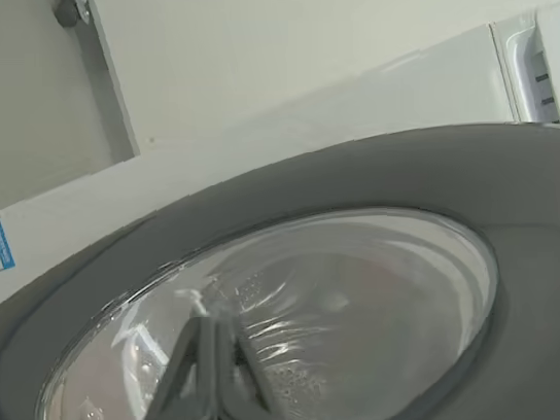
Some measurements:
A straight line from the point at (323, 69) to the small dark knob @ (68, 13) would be 592 mm long.
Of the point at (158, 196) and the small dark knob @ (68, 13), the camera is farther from the small dark knob @ (68, 13).
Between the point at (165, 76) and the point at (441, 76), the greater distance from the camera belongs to the point at (165, 76).
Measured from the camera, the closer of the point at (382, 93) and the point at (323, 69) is the point at (382, 93).
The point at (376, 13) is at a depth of 978 mm.
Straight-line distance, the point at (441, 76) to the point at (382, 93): 49 mm.
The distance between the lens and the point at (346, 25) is 991 mm.
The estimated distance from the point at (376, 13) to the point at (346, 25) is 56 mm.
